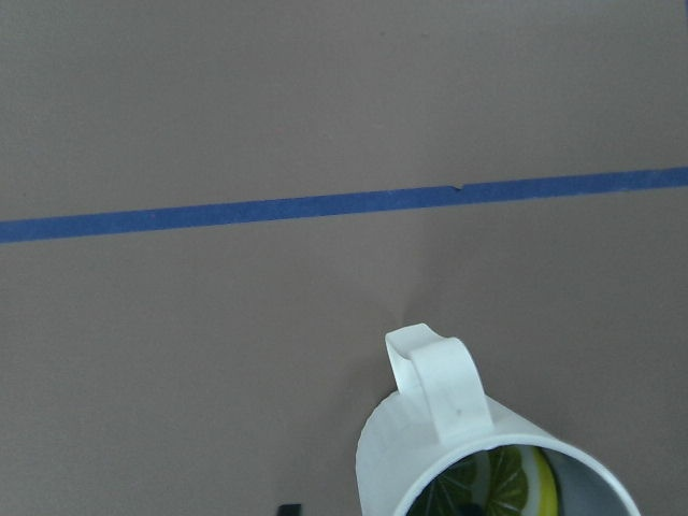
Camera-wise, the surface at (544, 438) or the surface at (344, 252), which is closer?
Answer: Looks like the surface at (544, 438).
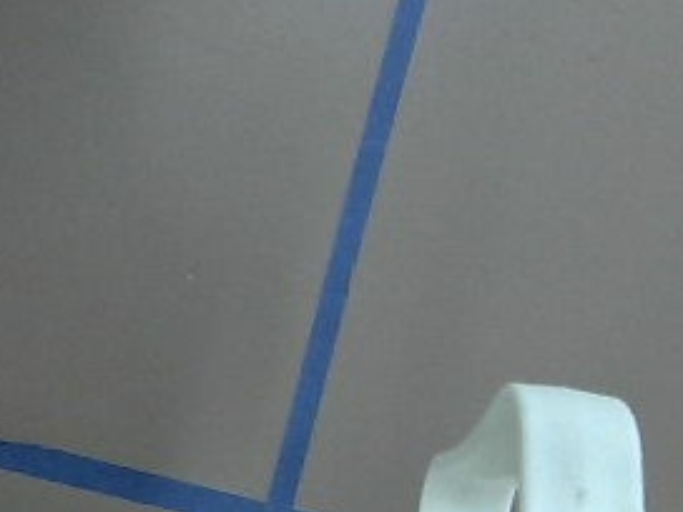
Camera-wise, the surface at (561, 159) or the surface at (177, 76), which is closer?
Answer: Looks like the surface at (177, 76).
